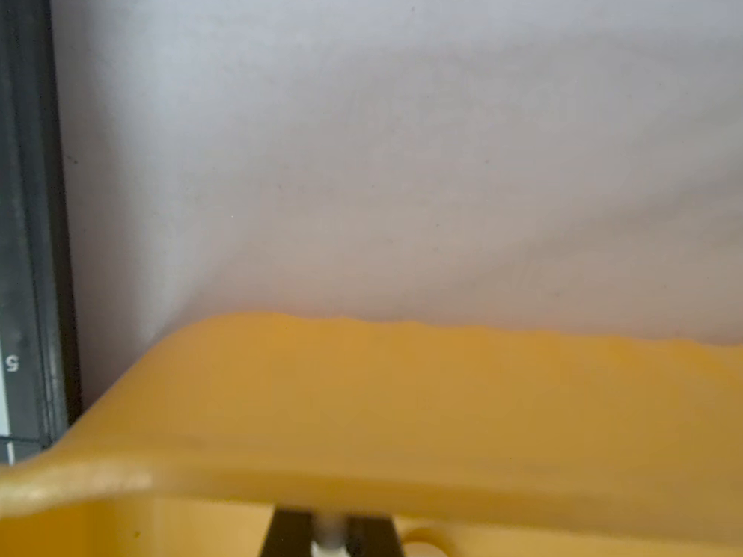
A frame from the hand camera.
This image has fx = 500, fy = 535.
> Tell me how far into the scene the yellow tray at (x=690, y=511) sits, measured from the camera. (in inches) Round it. Return JSON.
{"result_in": 2}
> Say whether the yellow tray is left of the gripper. Return JSON.
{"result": false}
